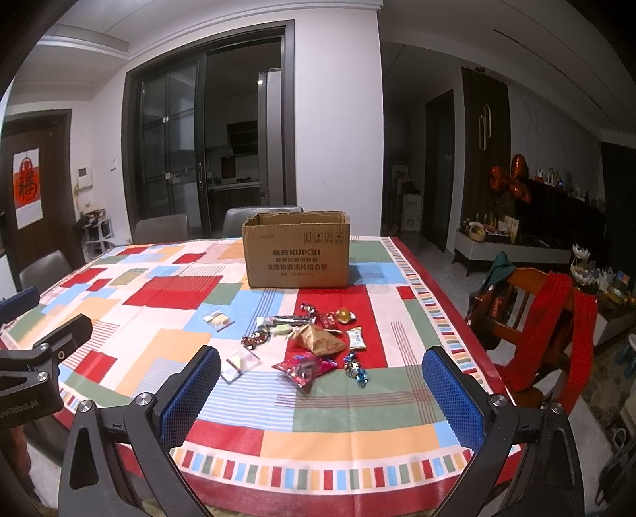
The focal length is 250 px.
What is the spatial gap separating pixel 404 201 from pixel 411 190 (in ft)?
0.820

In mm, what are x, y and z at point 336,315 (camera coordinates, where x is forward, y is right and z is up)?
(466, 27, -80)

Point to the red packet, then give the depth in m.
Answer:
(305, 366), 0.321 m

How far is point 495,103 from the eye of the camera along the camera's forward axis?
5.575ft

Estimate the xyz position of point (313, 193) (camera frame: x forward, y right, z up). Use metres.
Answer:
(1.614, -0.054, 0.553)

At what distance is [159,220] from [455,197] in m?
2.855

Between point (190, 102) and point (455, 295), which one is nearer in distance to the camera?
point (190, 102)

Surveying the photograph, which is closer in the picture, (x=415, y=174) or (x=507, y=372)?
(x=507, y=372)

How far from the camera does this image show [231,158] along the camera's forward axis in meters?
3.601

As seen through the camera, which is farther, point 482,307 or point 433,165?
point 433,165

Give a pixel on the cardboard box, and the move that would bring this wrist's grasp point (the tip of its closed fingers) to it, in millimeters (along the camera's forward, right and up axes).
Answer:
(296, 252), offset (396, -56, 82)

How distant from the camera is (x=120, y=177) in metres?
1.507

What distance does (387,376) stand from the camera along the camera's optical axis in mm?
323

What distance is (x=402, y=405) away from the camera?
0.897ft

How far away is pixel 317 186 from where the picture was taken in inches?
62.76

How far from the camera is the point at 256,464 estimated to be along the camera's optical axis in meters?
0.202

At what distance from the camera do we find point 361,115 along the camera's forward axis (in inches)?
53.94

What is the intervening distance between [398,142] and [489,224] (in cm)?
212.5

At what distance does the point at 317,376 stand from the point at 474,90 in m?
3.017
